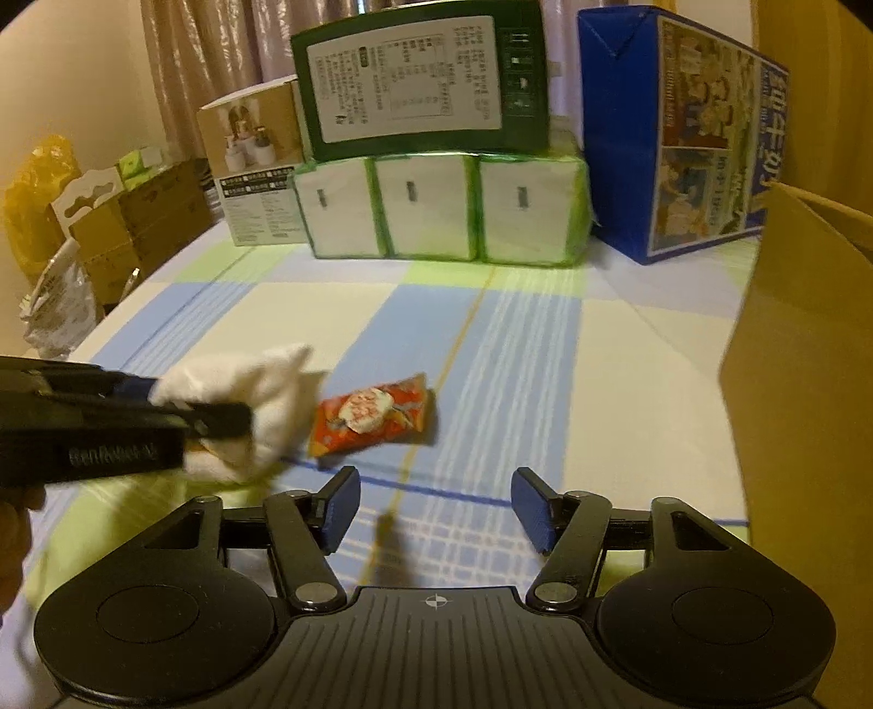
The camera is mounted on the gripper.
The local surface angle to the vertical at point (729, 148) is 3°.
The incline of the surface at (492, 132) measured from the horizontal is 89°.
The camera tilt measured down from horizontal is 41°.
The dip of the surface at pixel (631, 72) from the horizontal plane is 90°.
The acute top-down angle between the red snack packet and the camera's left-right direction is 11°.
